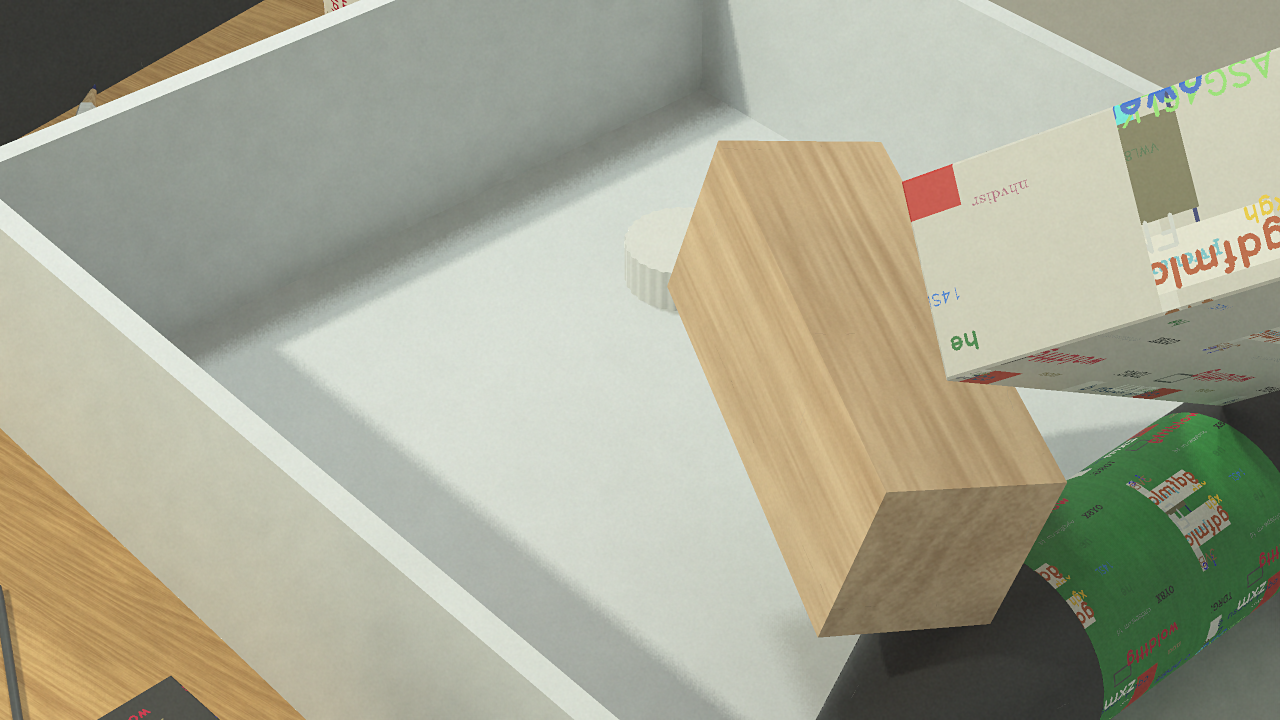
The spot at pixel 915,163 lies at roughly 1071 millimetres from the camera.
The spot at pixel 1238,51 is farther from the camera than the block at 854,393 by 2300 millimetres.
The spot at pixel 594,624 has a depth from the camera of 876 millimetres.
In camera coordinates, the spot at pixel 1235,702 has a depth of 846 millimetres.
The spot at pixel 756,506 sits 928 millimetres from the camera.
In this image, the depth of the spot at pixel 435,65 is roughly 1039 millimetres.
